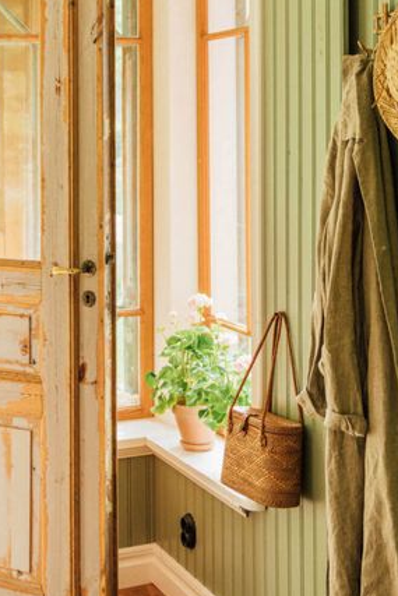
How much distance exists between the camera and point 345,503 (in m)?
2.62

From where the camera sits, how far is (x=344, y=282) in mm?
2518

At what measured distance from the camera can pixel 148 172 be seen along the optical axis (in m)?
4.03

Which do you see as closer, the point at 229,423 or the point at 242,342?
the point at 229,423

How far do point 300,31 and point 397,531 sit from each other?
4.28 ft

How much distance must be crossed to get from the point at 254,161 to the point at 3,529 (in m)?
1.37

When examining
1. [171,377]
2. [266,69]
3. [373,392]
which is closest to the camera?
[373,392]

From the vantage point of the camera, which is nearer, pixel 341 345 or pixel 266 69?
pixel 341 345

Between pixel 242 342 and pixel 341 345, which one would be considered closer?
pixel 341 345

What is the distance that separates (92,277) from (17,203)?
0.37m

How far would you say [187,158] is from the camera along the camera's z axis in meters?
3.95

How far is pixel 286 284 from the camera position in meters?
3.02

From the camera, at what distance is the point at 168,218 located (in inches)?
155

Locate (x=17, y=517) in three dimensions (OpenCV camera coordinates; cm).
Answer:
(-55, 67, 339)

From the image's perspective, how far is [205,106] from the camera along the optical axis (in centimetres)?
389

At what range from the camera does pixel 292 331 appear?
3004 millimetres

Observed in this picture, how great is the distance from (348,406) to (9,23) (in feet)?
5.21

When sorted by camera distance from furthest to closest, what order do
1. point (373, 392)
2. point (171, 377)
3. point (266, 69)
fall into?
point (171, 377) → point (266, 69) → point (373, 392)

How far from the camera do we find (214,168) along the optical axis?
12.8 ft

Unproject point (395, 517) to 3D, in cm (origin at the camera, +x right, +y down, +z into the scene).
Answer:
(44, 49, 248)

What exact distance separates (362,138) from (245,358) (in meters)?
1.24

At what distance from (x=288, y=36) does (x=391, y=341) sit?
956 millimetres

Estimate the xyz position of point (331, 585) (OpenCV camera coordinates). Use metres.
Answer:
(0.32, 0.69, 2.65)
